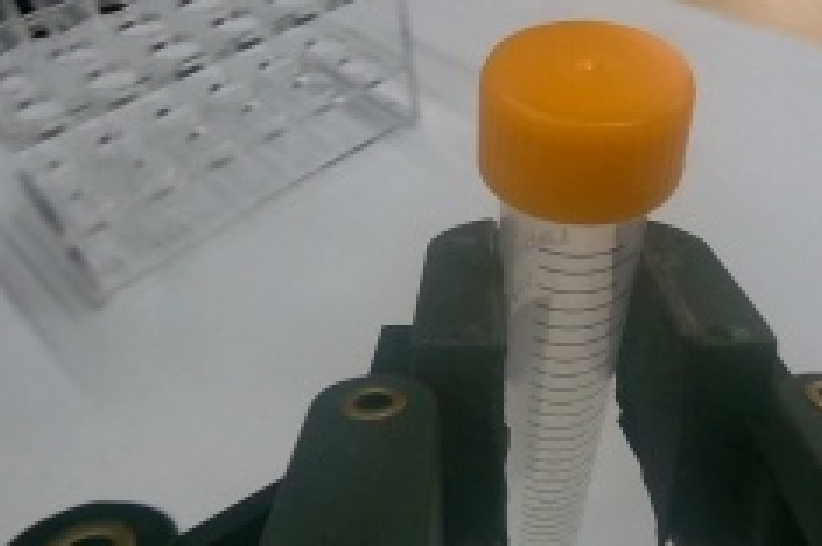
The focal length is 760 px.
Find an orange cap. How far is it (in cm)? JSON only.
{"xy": [585, 82], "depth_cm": 6.2}
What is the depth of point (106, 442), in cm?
23.1
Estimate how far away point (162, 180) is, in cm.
27.0
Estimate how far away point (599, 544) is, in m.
0.20
